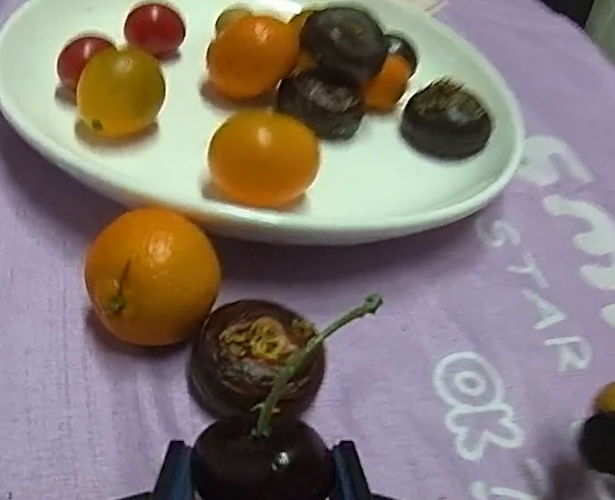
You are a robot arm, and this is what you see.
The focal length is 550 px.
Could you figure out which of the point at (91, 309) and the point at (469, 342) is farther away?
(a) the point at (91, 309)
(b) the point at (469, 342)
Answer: b
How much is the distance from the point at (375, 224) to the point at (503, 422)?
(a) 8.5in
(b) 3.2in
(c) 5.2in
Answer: b
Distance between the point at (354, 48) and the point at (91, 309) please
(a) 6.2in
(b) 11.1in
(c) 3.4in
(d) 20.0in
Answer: a
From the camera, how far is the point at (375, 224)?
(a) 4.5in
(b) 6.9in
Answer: b
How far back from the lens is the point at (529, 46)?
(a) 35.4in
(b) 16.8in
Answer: b
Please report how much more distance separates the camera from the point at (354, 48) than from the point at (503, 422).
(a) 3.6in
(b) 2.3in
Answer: b
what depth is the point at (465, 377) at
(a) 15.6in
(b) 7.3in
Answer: b
